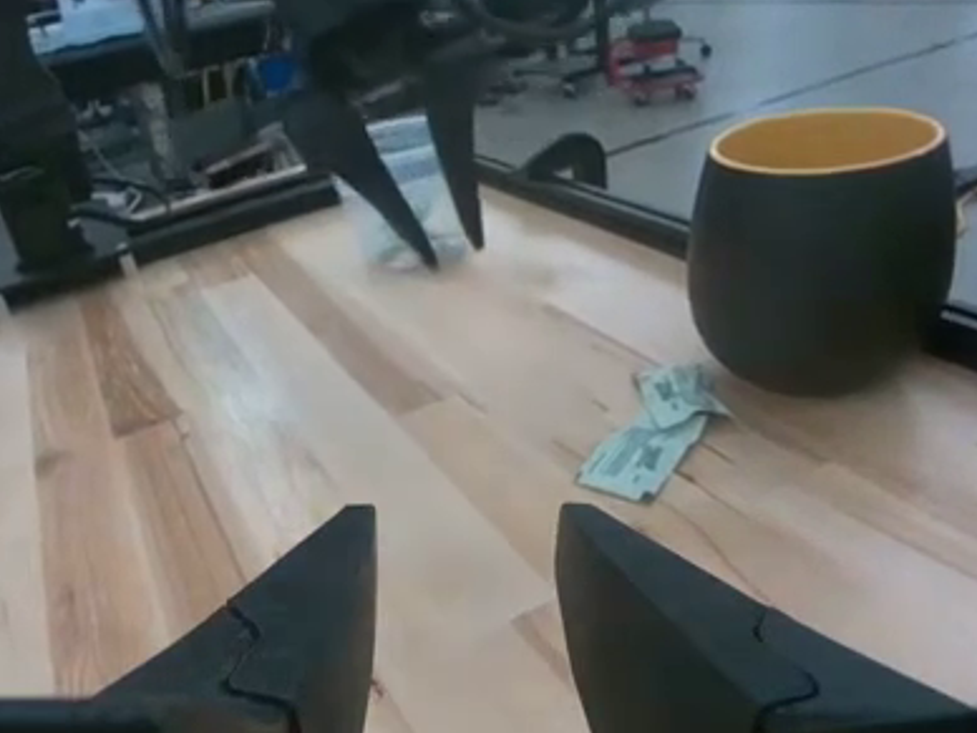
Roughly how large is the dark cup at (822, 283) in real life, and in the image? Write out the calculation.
True size ≈ 13.0 cm
Endpoints: (822, 109), (822, 394)
Apparent size = 394 - 109 = 285 px
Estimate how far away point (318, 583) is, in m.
0.080
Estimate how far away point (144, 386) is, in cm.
50.2
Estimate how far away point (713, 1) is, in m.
4.907
